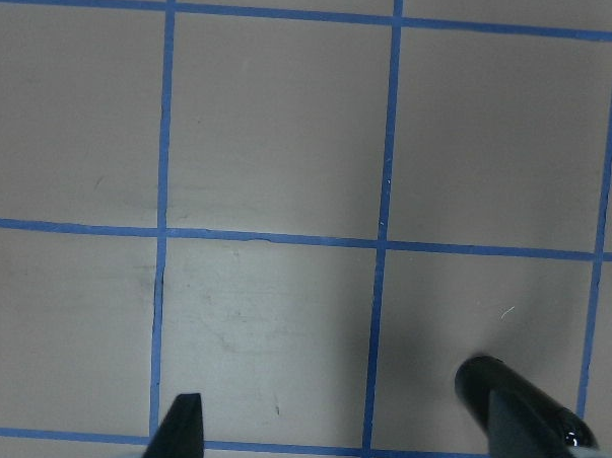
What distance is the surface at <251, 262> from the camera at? 51.6 centimeters, roughly.
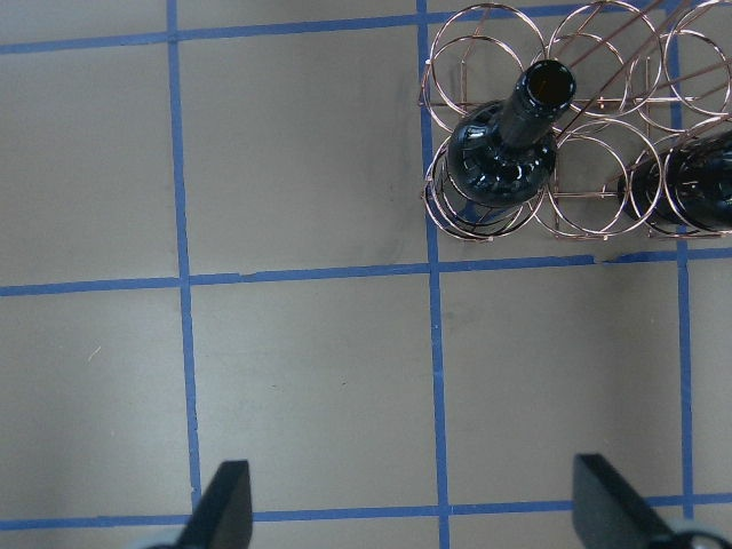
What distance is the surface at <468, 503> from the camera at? 51.9 centimeters, roughly.
